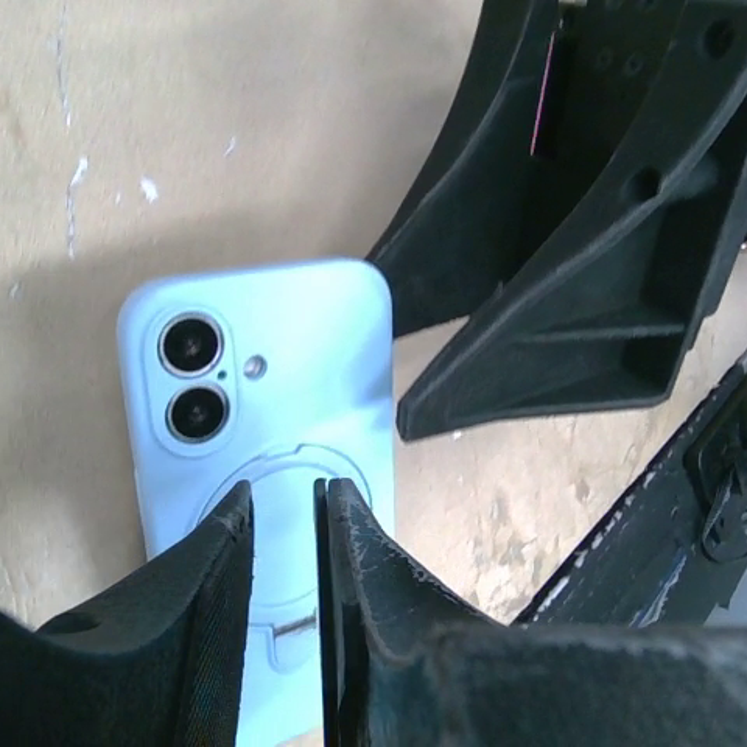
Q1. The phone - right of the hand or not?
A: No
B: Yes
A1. A: No

